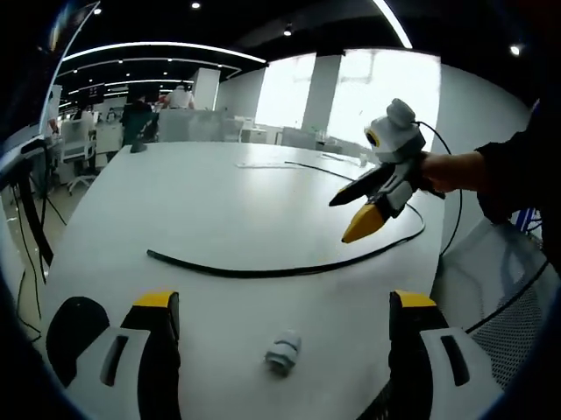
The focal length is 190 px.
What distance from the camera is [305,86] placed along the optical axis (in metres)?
3.226

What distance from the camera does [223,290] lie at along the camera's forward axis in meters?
0.169

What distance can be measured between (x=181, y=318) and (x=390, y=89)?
3.232m

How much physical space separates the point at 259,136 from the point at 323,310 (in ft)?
13.279

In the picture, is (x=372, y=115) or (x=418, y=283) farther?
(x=372, y=115)

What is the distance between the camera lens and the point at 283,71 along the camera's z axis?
11.704 ft

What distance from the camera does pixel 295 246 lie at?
26.4cm

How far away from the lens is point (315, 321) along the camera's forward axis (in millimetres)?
156

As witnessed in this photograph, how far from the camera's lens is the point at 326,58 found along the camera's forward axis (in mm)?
2652

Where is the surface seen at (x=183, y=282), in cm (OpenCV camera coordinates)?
(-10.4, 7.3, 16.2)

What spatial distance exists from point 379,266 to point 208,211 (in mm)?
298

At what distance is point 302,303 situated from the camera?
0.575ft

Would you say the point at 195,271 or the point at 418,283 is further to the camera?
the point at 418,283

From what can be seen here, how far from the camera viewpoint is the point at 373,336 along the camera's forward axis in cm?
14.3

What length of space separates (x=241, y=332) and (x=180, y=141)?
3.817 ft

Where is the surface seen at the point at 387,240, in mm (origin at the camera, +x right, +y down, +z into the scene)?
(214, 59, 338)

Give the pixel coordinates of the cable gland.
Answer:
(284,350)

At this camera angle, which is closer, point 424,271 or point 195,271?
point 195,271
